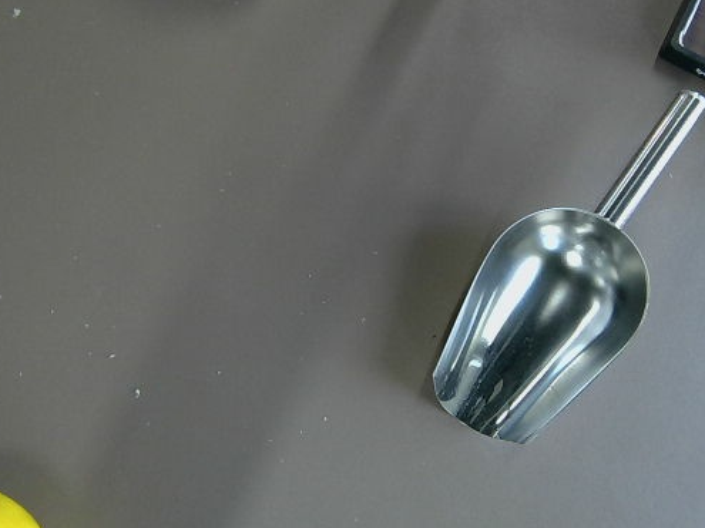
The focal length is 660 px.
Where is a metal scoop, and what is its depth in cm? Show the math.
Position in the image: (554, 302)
Edge pixels: (466, 422), (703, 96)
Size in the image = √((703 − 466)² + (422 − 96)²) = 403 px
Actual size ≈ 23.9 cm
Depth = focal length × actual size ÷ size in the image = 660 × 23.9 ÷ 403 = 39.1 cm
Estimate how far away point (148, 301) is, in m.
0.41
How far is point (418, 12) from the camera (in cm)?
44.6
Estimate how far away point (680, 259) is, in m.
0.43
